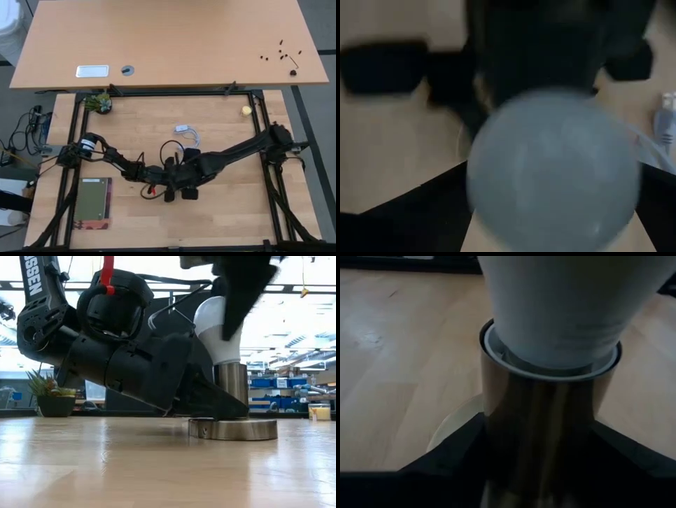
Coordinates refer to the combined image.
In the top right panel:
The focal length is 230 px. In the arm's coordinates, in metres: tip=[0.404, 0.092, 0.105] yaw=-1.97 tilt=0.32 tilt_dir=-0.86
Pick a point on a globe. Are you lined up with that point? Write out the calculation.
Globe: at (553, 168)
Spot straight below the gripper: (552, 166)
Gap right in the image ≈ -0.009 m
Gap up in the image ≈ 0.009 m
Image right, in the arm's axes = (cos(yaw), sin(yaw)) = (cos(-1.97), sin(-1.97)) = (-0.389, -0.921)
Image up, in the arm's axes = (-sin(yaw), cos(yaw)) = (0.921, -0.389)
Move = gap right × image right + gap up × image up = -0.009 × (-0.389, -0.921) + 0.009 × (0.921, -0.389) = (0.012, 0.005) m
Target = tip + move = (0.404, 0.092) + (0.012, 0.005) = (0.416, 0.097) m
Length of the move = √(0.012² + 0.005²) = 0.013 m
Lined up (within 0.02 m)? 0.013 < 0.02, so yes
